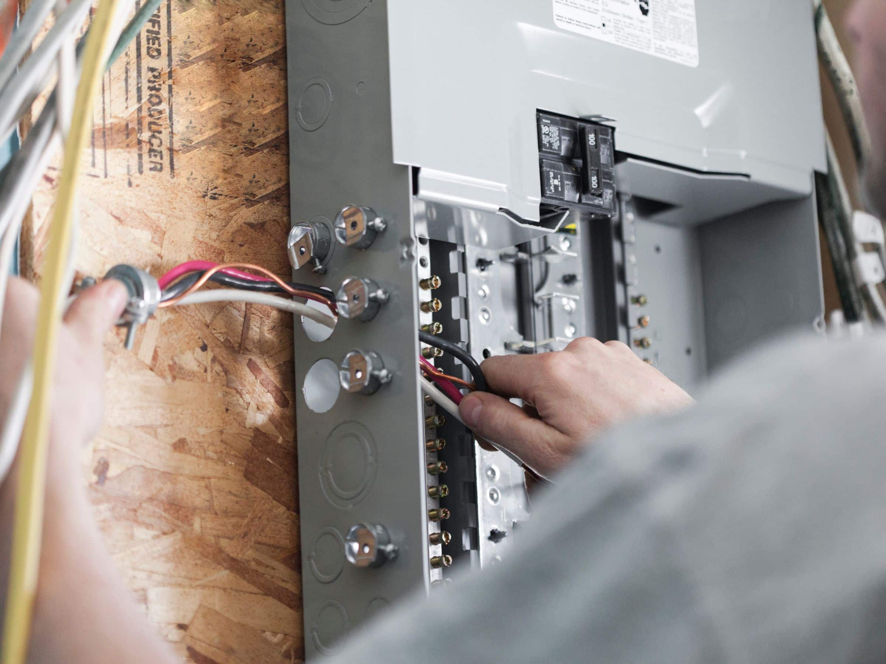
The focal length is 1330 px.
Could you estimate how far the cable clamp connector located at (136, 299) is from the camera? 57.3 centimeters from the camera.
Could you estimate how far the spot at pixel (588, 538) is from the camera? 41.6 centimeters from the camera.
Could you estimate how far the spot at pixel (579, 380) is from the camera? 66.9 centimeters from the camera.
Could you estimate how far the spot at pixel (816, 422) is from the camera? 40.6 centimeters from the camera.
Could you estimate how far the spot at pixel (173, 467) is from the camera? 69.0 centimeters from the camera.
